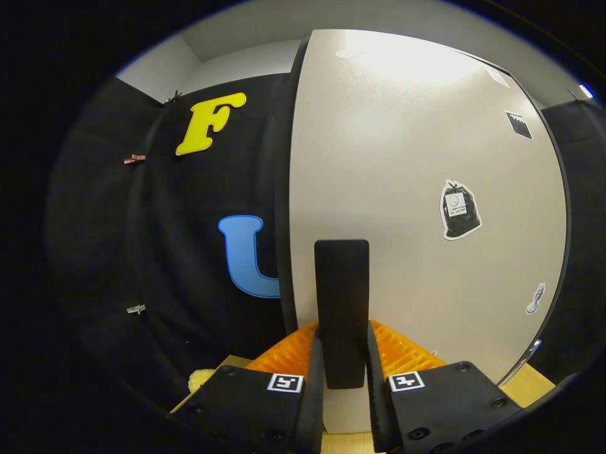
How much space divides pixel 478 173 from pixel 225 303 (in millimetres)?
740

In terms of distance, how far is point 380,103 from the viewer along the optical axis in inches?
5.58

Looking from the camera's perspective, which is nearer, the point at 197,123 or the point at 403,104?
the point at 403,104

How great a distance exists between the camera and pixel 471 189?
0.411 ft

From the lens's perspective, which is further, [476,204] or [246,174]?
[246,174]

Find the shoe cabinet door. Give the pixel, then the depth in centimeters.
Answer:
(417,157), 13.6 centimeters

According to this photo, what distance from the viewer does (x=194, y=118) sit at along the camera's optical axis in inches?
26.25

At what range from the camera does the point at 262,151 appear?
0.63 meters

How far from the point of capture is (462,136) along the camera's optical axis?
125mm

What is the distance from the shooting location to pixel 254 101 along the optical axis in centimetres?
63.9

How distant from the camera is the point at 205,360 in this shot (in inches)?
25.33

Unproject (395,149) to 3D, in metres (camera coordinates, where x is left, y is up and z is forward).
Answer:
(-0.069, 0.071, 0.140)

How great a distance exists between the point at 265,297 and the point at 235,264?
0.15 metres

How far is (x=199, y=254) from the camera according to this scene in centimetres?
64.1

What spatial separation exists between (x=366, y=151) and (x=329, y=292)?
119mm

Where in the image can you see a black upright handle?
[341,277]

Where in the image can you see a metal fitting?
(522, 360)

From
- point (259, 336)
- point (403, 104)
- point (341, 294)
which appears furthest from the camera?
point (259, 336)

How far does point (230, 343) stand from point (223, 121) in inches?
37.08

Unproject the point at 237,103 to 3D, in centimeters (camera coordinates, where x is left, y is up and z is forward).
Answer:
(29.2, 54.8, 64.6)
